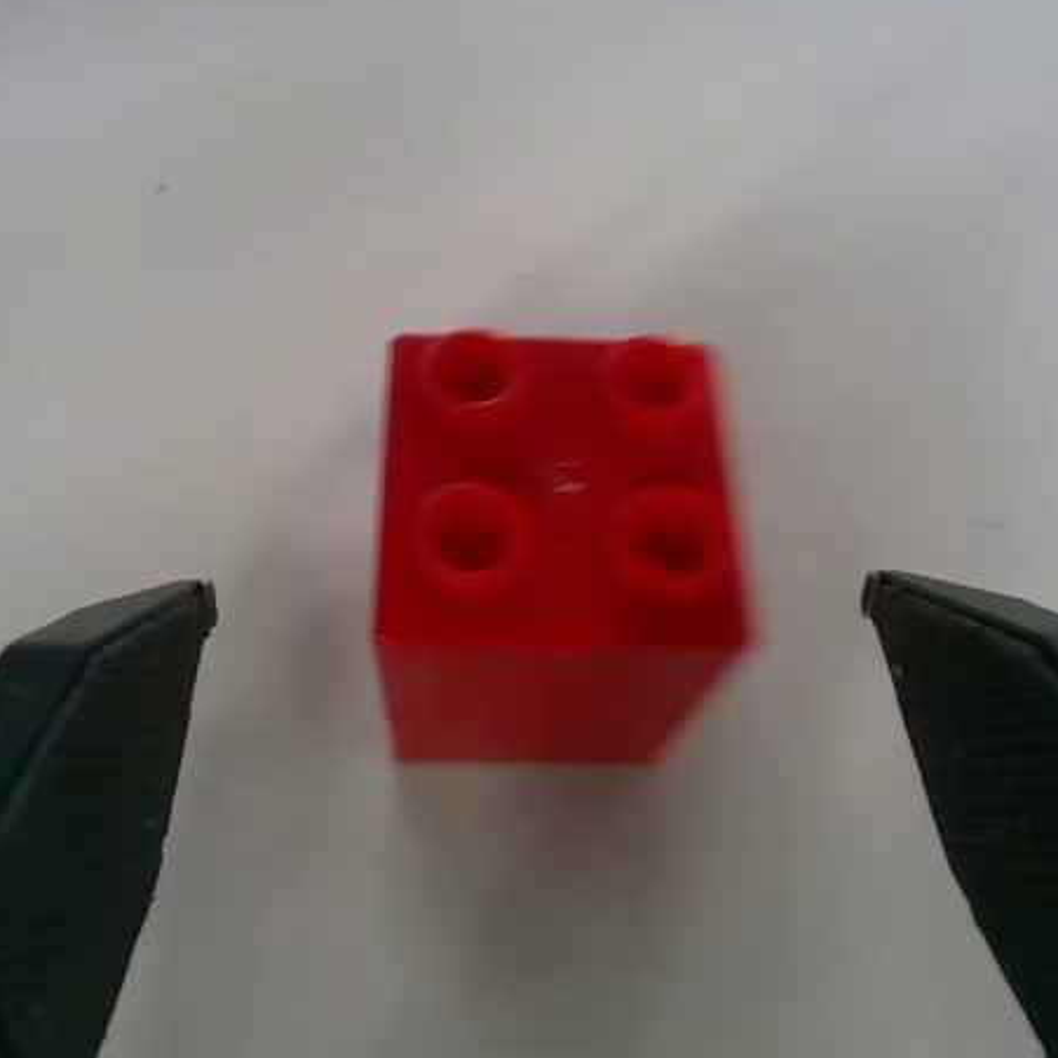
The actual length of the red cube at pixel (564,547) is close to 4.9cm.
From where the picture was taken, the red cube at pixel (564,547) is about 8.7cm away.
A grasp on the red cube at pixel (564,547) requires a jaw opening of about 3.3cm.
